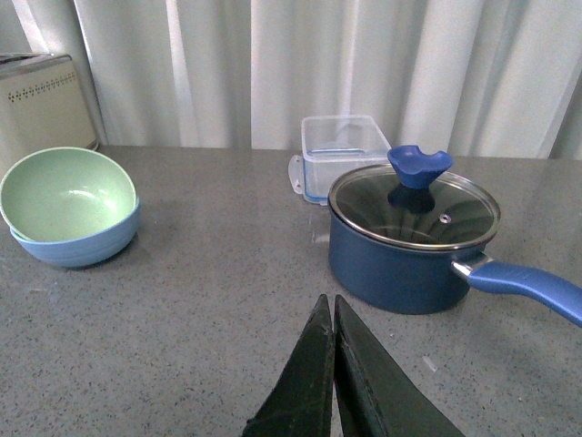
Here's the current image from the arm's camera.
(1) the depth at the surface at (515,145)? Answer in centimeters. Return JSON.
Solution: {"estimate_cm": 71.1}
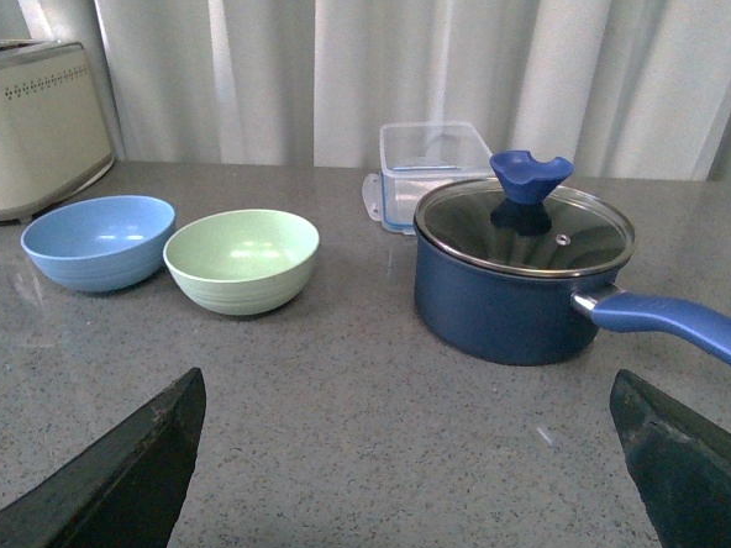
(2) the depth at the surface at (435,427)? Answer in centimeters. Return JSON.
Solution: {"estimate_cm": 33.2}
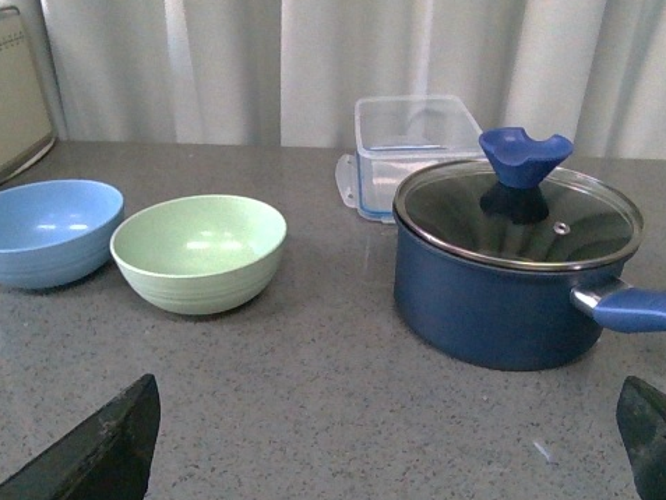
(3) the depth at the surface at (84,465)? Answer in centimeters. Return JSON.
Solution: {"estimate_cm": 7.3}
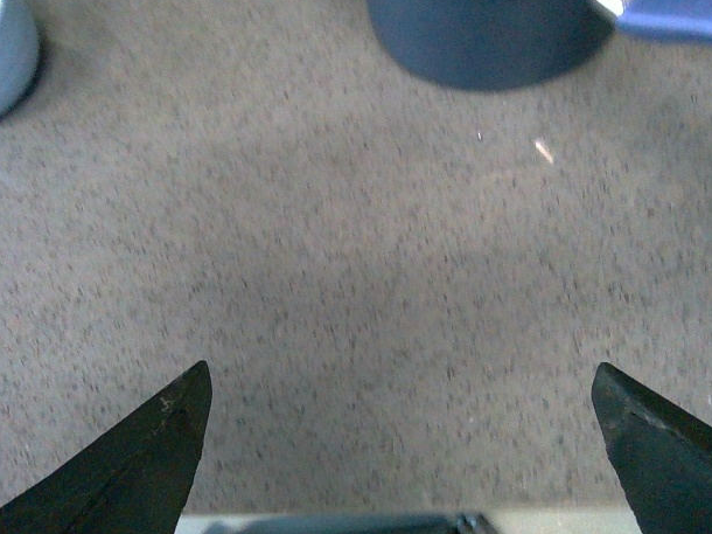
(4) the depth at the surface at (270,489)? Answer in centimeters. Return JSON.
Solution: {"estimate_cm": 24.0}
